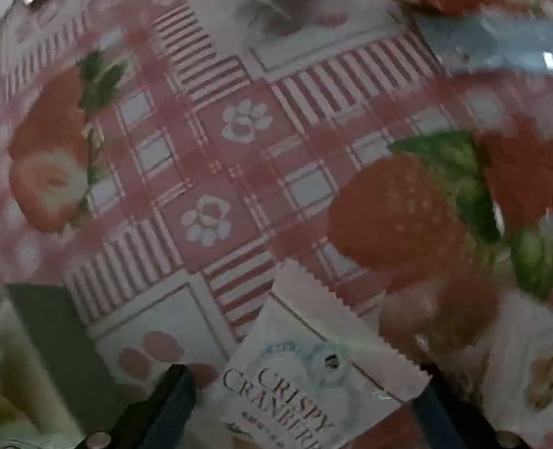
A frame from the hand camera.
- camera range to the spot at pixel (25,326): 10.4 cm
- depth to the spot at pixel (292,419): 11.8 cm
- the spot at pixel (64,199) distance from lens: 14.3 cm
- range to the spot at pixel (435,402): 8.0 cm
